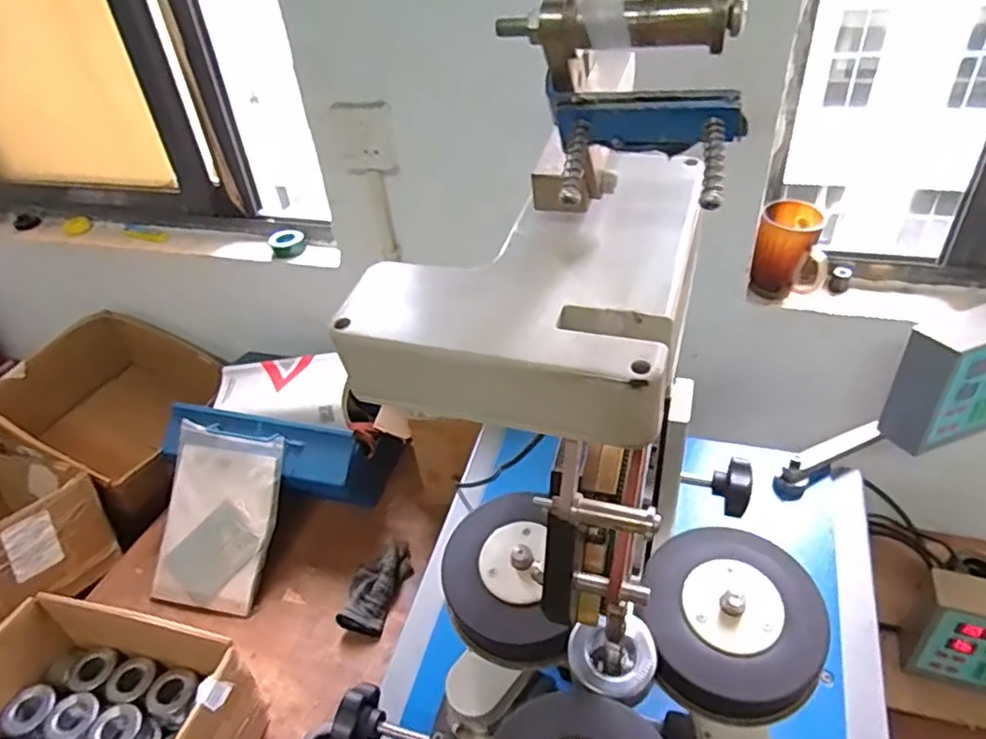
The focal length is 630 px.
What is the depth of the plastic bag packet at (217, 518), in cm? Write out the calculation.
Opposite edges: (237, 436), (204, 609)
True size ≈ 28.7 cm
Size in pixels = √((237 − 204)² + (609 − 436)²) = 176 px
Depth = focal length × true size ÷ size in pixels = 630 × 28.7 ÷ 176 = 102.7 cm
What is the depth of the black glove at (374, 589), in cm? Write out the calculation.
Opposite edges: (400, 541), (353, 632)
True size ≈ 16.2 cm
Size in pixels = √((400 − 353)² + (632 − 541)²) = 102 px
Depth = focal length × true size ÷ size in pixels = 630 × 16.2 ÷ 102 = 100.1 cm
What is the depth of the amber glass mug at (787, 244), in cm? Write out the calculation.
Opposite edges: (803, 201), (759, 296)
True size ≈ 14.7 cm
Size in pixels = √((803 − 759)² + (296 − 201)²) = 105 px
Depth = focal length × true size ÷ size in pixels = 630 × 14.7 ÷ 105 = 88.2 cm
